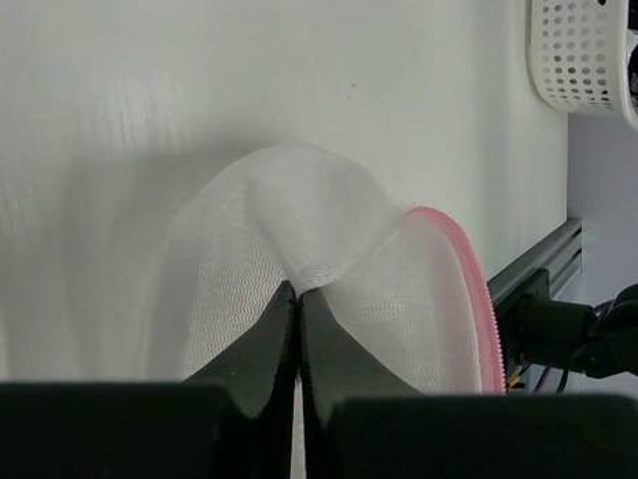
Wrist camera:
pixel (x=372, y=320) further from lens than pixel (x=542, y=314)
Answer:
no
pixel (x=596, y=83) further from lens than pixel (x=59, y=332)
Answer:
yes
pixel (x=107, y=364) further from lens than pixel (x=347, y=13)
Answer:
no
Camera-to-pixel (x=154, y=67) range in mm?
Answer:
186 mm
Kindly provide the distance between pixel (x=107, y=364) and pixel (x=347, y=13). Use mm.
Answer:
207 mm
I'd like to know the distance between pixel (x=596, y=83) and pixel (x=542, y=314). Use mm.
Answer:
216 mm
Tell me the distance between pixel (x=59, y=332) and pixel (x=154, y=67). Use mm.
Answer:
95 mm
